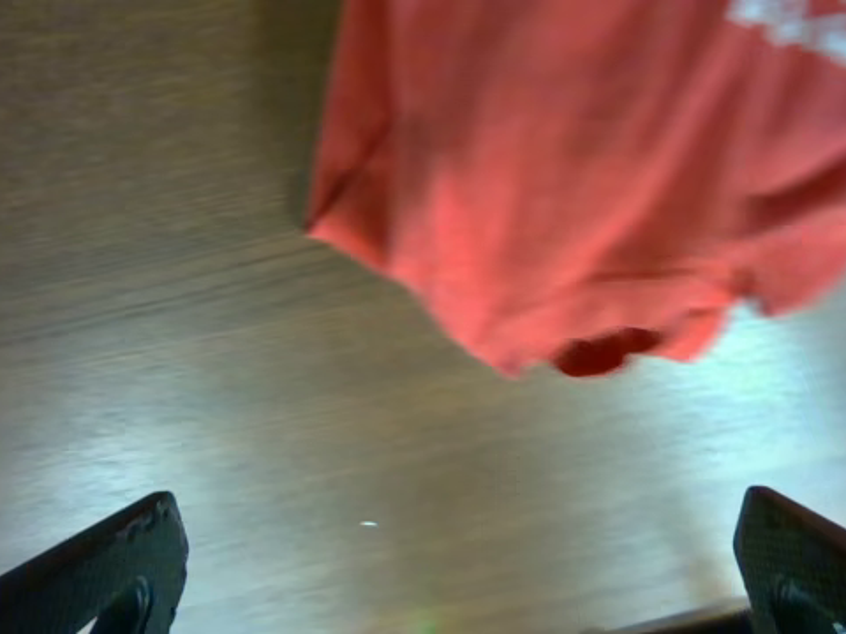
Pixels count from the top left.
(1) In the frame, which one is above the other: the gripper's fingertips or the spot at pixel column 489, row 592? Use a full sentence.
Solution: The gripper's fingertips appear above the spot at pixel column 489, row 592 in the frame.
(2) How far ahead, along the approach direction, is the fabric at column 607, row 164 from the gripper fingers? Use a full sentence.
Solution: For the fingertips to be even with the fabric at column 607, row 164, the arm must advance 10.6 centimeters.
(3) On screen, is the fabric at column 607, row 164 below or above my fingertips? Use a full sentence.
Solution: The fabric at column 607, row 164 appears above the fingertips in the image.
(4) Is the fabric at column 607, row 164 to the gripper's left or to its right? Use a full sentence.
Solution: To center on the fabric at column 607, row 164, the arm must translate right.
